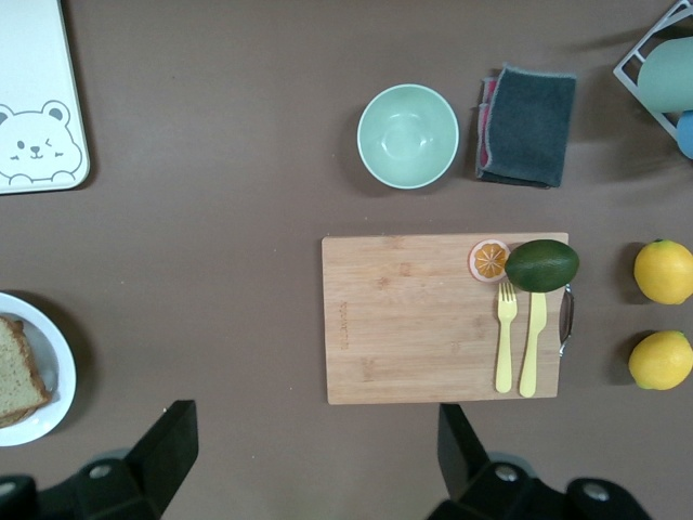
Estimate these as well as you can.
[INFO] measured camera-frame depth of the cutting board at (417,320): 57.2 cm
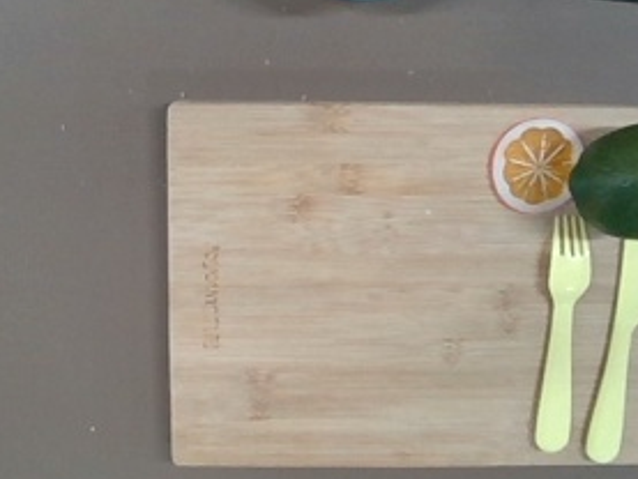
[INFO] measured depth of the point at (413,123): 53.7 cm
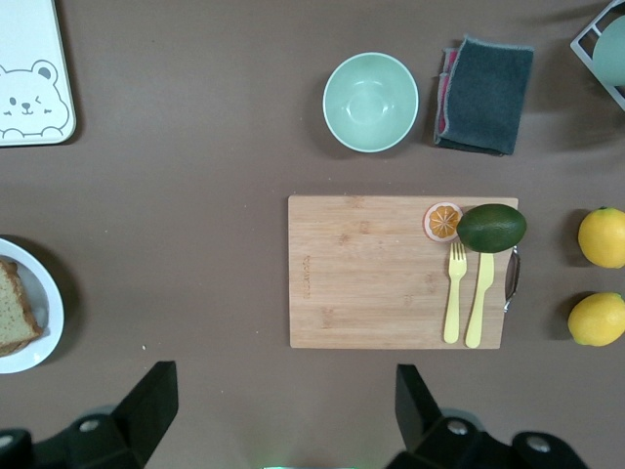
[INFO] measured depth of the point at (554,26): 49.6 cm
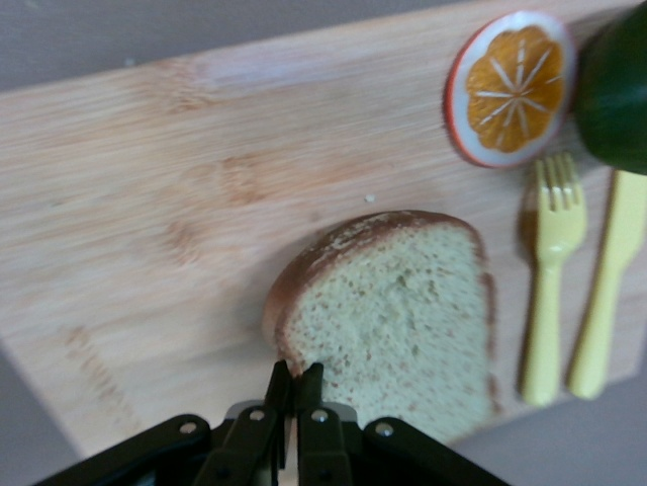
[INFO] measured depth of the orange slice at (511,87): 15.5 cm
